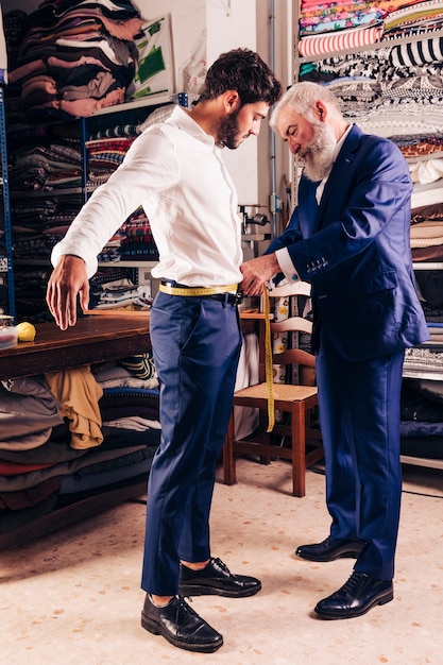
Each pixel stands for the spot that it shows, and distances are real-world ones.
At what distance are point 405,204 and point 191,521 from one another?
126cm

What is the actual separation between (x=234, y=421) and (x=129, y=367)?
0.76m

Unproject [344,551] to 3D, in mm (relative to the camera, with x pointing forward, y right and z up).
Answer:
(2609, 474, -843)

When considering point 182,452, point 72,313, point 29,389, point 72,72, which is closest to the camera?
point 72,313

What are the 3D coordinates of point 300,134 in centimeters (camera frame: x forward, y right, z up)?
(237, 27, 69)

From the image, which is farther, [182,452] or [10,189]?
[10,189]

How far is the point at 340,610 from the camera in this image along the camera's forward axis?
7.06ft

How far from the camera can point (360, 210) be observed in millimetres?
2090

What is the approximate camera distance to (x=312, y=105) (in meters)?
2.32

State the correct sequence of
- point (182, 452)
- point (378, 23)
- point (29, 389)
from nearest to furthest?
point (182, 452), point (29, 389), point (378, 23)

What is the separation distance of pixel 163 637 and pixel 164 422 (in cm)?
66

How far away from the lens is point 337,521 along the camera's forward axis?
2.61 meters

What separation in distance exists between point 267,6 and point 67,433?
2685 mm

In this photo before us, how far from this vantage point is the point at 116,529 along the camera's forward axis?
288 cm

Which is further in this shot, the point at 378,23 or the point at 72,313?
the point at 378,23

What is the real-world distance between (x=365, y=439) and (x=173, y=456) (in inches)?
26.4

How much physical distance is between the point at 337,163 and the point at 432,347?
1.38m

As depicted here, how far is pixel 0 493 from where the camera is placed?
2.43 metres

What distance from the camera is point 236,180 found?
3.87m

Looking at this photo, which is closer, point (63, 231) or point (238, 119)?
point (238, 119)

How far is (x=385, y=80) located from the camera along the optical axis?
11.1 ft

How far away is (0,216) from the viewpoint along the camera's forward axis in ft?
13.4

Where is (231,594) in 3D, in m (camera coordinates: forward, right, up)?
(2.29, 0.03, -0.88)
